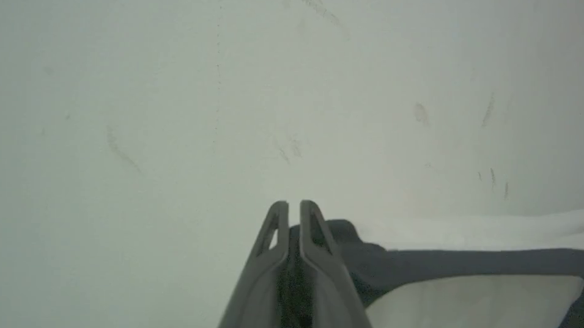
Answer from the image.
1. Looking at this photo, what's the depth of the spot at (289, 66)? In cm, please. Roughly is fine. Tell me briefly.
The depth is 19 cm.
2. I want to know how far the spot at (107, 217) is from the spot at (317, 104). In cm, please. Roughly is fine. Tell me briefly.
Around 15 cm.
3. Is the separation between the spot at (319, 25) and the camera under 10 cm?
no
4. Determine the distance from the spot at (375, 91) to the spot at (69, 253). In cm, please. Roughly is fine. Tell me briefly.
Somewhere around 22 cm.
